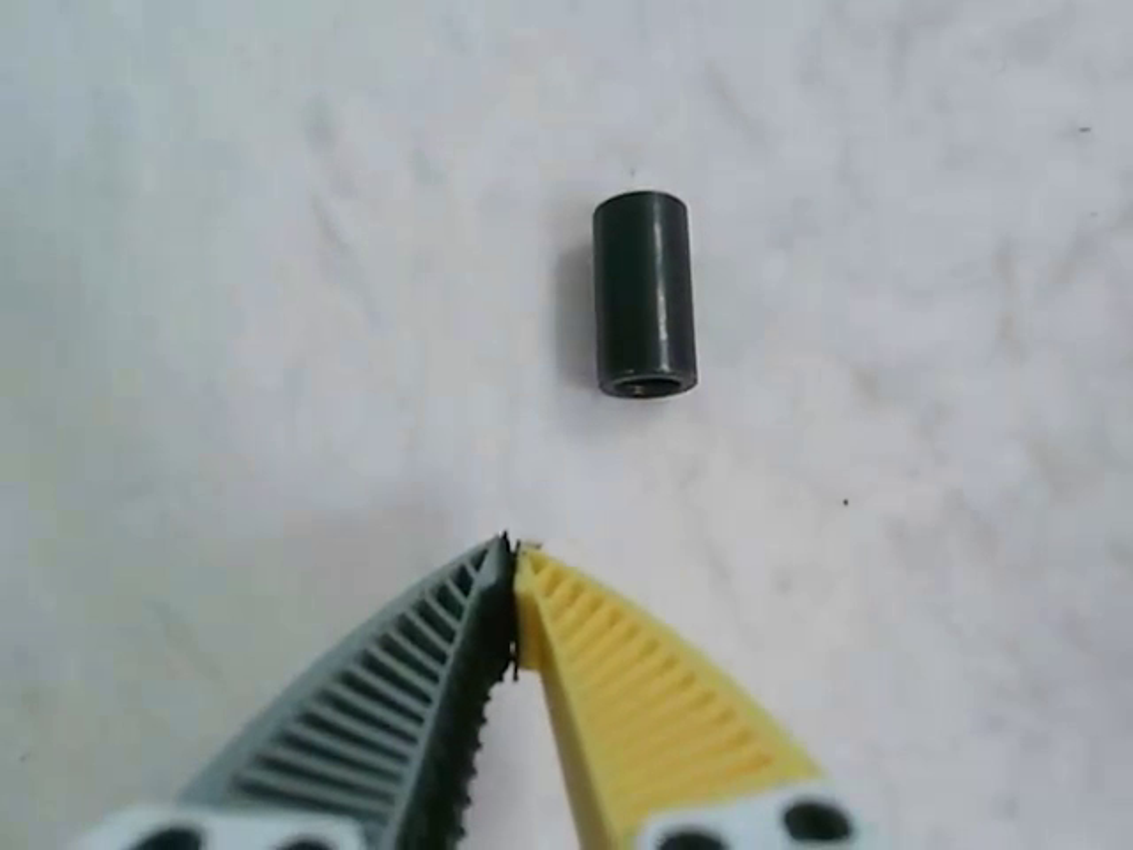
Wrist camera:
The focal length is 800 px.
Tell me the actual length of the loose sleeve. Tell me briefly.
Around 3.8 centimeters long.
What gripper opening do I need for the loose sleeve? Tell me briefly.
1.8 centimeters, roughly.
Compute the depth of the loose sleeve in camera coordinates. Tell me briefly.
14.4 centimeters.
